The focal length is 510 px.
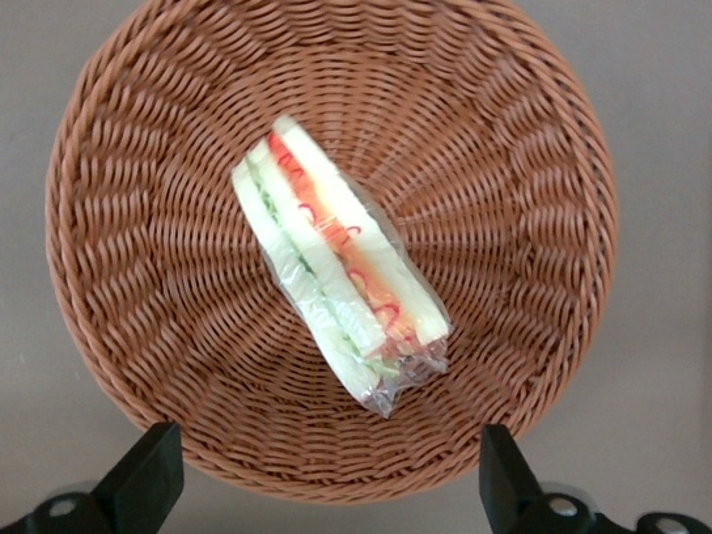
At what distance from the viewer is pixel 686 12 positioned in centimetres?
28.5

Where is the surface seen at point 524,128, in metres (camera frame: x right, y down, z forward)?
(0.090, -0.074, 0.268)

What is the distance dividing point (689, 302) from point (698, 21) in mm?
169

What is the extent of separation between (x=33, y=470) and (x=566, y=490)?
365 millimetres

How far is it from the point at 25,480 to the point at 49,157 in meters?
0.220

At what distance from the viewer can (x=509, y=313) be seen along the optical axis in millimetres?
303

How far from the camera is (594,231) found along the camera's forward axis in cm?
25.2

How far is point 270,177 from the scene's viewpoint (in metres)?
0.256

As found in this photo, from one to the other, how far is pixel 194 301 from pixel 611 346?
0.268 metres

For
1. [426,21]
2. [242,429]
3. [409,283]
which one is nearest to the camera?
[409,283]

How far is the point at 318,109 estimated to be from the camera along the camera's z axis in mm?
285

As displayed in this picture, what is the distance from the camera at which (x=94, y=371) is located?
28.1 centimetres

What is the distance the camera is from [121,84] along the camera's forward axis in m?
0.252

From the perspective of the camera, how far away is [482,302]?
1.004 ft

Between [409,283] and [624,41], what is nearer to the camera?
[409,283]

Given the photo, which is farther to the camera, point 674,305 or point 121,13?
point 674,305

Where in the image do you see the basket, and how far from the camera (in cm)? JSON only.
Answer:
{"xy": [148, 118], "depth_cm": 27.5}

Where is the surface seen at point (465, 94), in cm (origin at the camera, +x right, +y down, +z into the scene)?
(6.1, -9.7, 28.3)
